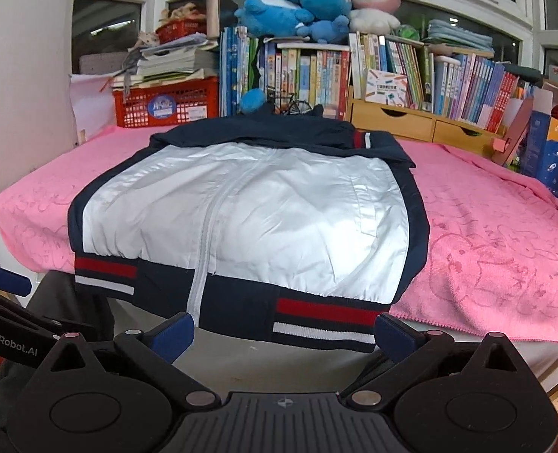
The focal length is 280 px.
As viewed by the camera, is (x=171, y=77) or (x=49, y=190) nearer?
(x=49, y=190)

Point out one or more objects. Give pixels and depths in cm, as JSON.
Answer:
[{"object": "pink towel", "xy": [486, 234], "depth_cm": 27.2}]

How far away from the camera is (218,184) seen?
11.62 inches

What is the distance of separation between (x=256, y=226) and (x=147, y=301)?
0.423 ft

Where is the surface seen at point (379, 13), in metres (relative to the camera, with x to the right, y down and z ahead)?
(0.280, -0.621, 0.604)

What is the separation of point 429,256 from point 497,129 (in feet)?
2.35

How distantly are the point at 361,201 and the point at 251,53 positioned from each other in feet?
2.03

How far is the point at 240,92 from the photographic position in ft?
2.37

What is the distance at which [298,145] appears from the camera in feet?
1.54

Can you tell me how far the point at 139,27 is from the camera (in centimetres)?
77.7

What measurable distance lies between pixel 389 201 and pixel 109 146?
0.62 m

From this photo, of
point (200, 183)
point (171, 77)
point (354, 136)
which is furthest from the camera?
point (171, 77)

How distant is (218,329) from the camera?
0.23 meters

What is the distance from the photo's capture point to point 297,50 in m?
0.67

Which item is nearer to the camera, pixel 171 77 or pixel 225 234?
pixel 225 234

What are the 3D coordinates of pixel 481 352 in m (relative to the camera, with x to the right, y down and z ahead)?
(0.060, 0.036, 0.062)

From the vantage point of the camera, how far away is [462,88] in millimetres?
606

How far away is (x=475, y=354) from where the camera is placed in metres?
0.06
